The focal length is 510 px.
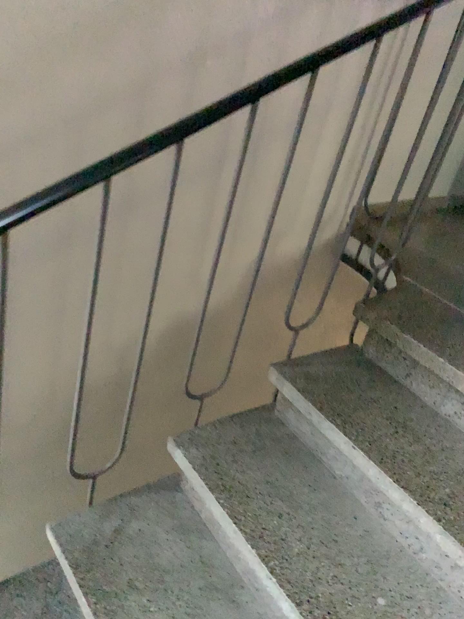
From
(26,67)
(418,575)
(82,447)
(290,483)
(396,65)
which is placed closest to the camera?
(26,67)

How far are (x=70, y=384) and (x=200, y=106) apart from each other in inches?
36.3

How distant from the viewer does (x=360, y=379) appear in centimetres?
151

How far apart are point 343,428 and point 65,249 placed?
0.86 meters

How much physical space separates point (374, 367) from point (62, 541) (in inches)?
39.4

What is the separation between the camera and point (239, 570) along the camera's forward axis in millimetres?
1212

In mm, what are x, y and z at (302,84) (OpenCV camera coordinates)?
(227, -697, 1635)

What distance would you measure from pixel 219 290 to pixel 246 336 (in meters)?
0.37

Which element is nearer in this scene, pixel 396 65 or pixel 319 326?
pixel 396 65

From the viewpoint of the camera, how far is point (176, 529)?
1.32 meters

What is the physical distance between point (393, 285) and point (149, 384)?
1.01 metres

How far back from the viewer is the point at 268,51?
1487mm

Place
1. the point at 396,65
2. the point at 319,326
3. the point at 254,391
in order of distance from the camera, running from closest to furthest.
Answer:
1. the point at 396,65
2. the point at 254,391
3. the point at 319,326

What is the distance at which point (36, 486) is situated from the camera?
5.49 feet

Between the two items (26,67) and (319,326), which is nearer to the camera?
(26,67)

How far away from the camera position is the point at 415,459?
1249mm

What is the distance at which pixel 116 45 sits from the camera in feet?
3.79

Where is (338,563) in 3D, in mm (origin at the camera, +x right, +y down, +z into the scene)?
(239, 581, 1140)

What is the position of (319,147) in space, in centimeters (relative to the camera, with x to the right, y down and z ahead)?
(32, -57, 186)

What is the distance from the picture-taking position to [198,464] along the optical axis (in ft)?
4.32

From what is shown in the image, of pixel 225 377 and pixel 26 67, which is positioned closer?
pixel 26 67

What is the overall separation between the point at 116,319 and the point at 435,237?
1415mm

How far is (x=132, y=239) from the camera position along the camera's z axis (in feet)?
4.95
